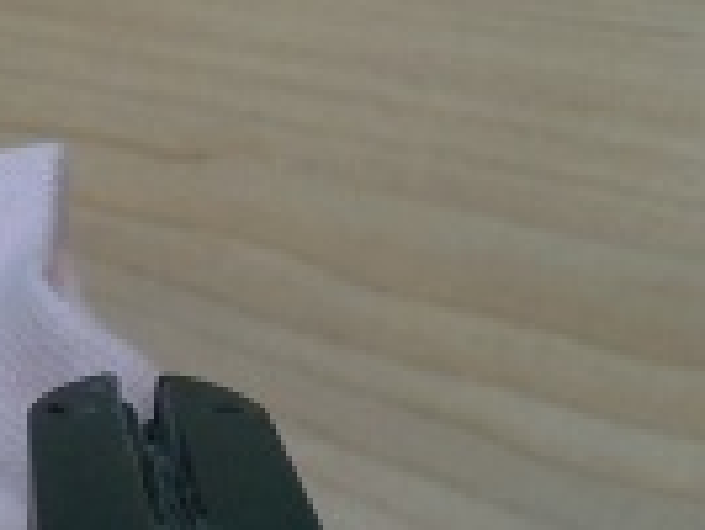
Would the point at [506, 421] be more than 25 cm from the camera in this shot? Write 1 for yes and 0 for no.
0
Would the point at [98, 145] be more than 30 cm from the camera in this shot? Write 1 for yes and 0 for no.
0
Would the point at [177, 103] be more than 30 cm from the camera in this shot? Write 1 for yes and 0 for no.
0
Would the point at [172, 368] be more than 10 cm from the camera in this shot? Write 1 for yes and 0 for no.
1
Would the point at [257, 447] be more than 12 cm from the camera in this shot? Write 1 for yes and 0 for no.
0
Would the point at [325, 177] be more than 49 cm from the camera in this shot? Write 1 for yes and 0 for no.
0
